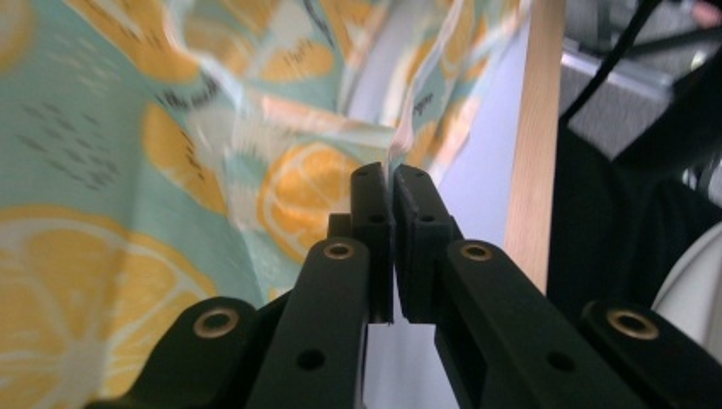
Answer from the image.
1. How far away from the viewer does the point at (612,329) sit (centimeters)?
5.5
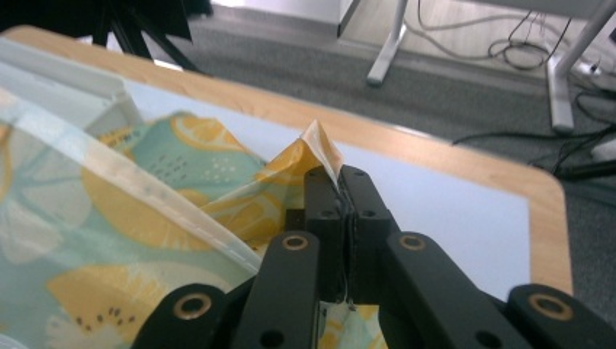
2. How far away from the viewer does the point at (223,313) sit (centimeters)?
5.5
